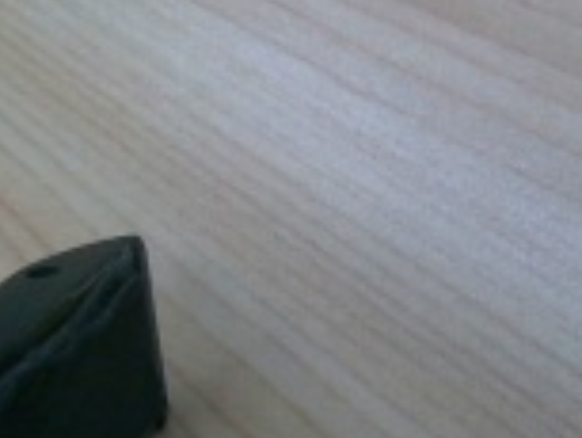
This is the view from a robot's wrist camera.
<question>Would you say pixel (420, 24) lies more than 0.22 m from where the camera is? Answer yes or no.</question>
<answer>no</answer>
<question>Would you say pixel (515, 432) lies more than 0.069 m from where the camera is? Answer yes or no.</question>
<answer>yes</answer>
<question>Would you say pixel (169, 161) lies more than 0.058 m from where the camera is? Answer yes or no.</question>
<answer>yes</answer>
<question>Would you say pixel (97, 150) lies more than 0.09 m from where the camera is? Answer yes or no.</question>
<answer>yes</answer>
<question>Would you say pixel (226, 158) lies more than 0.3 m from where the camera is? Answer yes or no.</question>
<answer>no</answer>
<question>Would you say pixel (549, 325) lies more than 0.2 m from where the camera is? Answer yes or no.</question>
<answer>no</answer>
